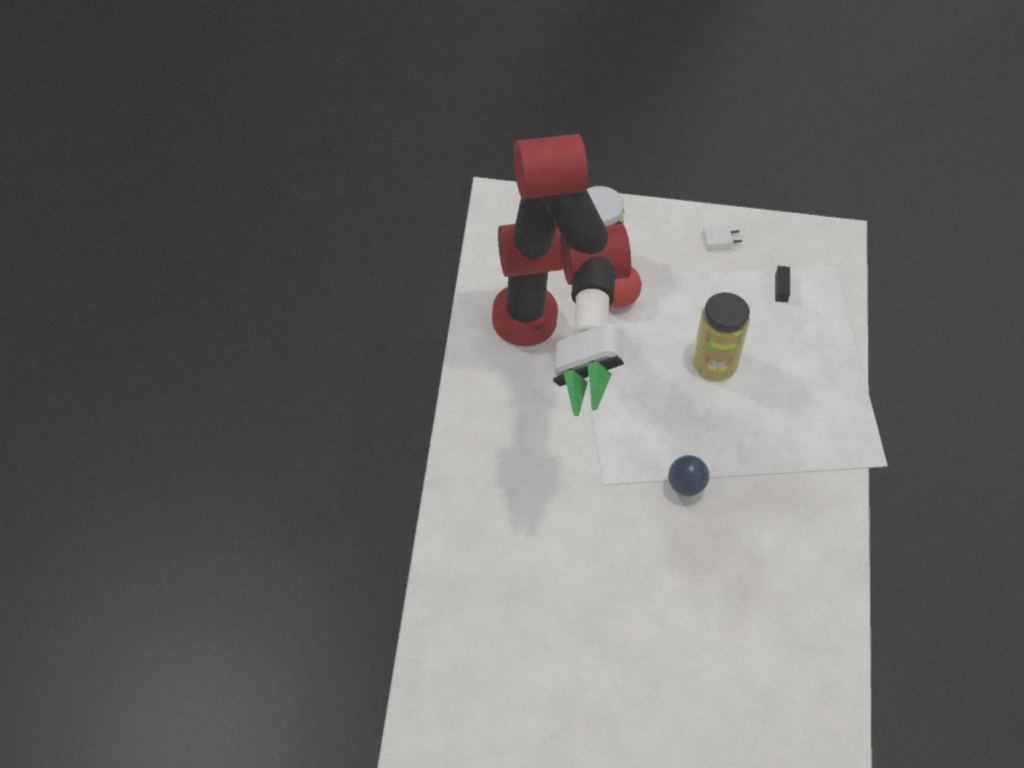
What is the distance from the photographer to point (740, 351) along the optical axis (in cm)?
246.8

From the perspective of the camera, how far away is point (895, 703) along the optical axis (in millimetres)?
2945

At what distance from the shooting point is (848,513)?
239.5cm

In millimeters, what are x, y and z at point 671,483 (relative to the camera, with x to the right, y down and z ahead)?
(217, 136, 2373)

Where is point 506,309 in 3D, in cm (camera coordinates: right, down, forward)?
(-0.8, -10.8, 252.5)

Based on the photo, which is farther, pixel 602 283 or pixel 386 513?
pixel 386 513

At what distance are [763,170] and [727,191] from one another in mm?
100

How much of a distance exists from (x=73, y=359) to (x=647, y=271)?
1223 mm

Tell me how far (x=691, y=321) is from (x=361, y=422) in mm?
864

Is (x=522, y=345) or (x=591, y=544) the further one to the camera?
(x=522, y=345)

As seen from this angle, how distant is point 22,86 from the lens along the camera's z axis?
144.11 inches

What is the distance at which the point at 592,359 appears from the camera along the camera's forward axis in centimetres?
217.3

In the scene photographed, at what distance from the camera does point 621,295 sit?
2531 millimetres

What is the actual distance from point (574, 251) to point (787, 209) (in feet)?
4.608

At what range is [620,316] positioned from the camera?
2.568m

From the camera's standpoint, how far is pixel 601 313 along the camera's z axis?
221.9cm

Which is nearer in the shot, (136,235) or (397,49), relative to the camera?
(136,235)
